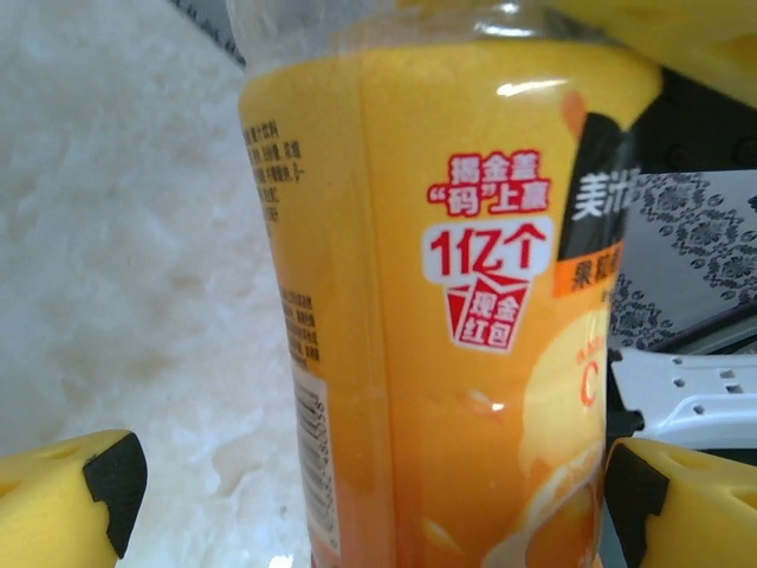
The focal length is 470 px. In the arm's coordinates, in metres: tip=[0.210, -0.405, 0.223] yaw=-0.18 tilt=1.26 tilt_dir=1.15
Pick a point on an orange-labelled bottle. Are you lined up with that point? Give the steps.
Orange-labelled bottle: pixel (450, 295)
Spot straight below the gripper: (374, 457)
Gap right in the image ≈ -0.022 m (measured in the arm's xy plane; from this camera angle, the point appears right of the landing spot)
Gap up in the image ≈ 0.001 m
Image right, in the arm's axes = (cos(yaw), sin(yaw)) = (cos(-0.18), sin(-0.18)) = (0.984, -0.179)
Image up, in the arm's axes = (-sin(yaw), cos(yaw)) = (0.179, 0.984)
Move = gap right × image right + gap up × image up = -0.022 × (0.984, -0.179) + 0.001 × (0.179, 0.984) = (-0.021, 0.005) m
Target = tip + move = (0.210, -0.405) + (-0.021, 0.005) = (0.189, -0.400) m
Length of the move = √((-0.021)² + 0.005²) = 0.022 m
Lined up (within 0.02 m)? 0.022 ≥ 0.02, so no
